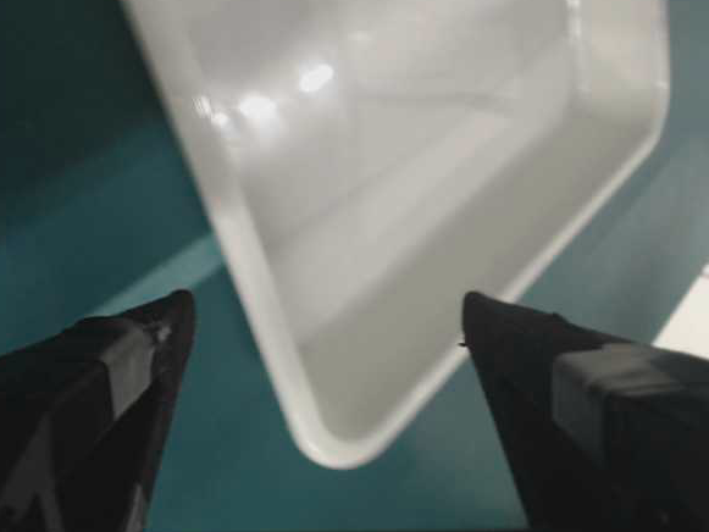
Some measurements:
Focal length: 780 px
* **spatial distance the case at (x=370, y=226) to the surface at (x=304, y=57):** 0.072 m
* **3D dist the surface at (x=56, y=106) to the surface at (x=144, y=158):** 0.030 m
* **the surface at (x=304, y=57) depth from viewpoint:** 0.259 m
* **farther target (the surface at (x=56, y=106), the surface at (x=225, y=432)):** the surface at (x=225, y=432)
* **farther item, the surface at (x=107, y=397) vs the surface at (x=316, y=506):** the surface at (x=316, y=506)
* **farther item, the surface at (x=144, y=158) vs the case at (x=370, y=226):** the case at (x=370, y=226)
* **the surface at (x=167, y=378) camera depth:** 0.142 m
* **3D dist the surface at (x=316, y=506) to the surface at (x=107, y=397):** 0.216 m
